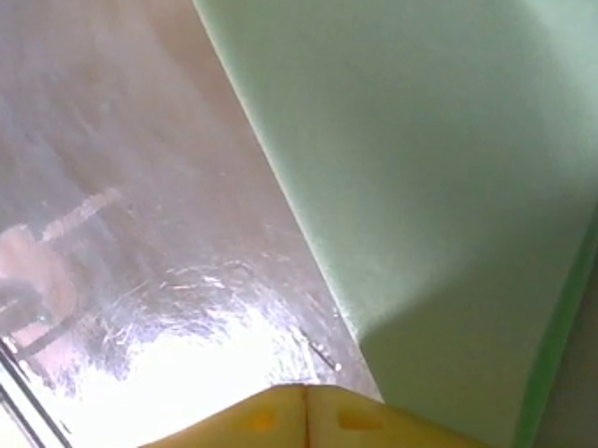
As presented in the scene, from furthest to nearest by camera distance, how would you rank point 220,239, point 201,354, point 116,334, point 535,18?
point 116,334, point 201,354, point 220,239, point 535,18

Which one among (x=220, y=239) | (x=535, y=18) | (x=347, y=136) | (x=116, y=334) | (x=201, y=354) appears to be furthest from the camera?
(x=116, y=334)

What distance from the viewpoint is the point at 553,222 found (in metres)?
0.065

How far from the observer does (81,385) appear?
0.674ft

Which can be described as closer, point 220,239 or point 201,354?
point 220,239

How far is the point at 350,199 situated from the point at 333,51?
1.8 centimetres

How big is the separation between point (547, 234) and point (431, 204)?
0.044 feet

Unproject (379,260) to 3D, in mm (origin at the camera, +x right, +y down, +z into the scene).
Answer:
(10, 4, 86)

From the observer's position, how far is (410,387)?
9.1 cm

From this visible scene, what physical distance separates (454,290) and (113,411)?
139 millimetres

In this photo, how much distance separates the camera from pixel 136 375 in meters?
0.167

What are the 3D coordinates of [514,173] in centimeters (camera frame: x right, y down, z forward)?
(2.1, -0.5, 6.6)

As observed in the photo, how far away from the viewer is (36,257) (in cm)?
19.1

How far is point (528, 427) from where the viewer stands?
79 mm

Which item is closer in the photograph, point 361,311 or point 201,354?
point 361,311

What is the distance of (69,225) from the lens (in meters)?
0.163

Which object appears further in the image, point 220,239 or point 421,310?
point 220,239

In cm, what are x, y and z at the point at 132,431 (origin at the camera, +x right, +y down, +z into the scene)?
(-4.3, 5.4, 18.6)

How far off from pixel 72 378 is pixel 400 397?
142mm

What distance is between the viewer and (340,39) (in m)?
0.076

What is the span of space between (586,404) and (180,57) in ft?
0.229

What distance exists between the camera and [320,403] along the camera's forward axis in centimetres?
8.6

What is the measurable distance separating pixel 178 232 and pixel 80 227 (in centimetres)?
4.6
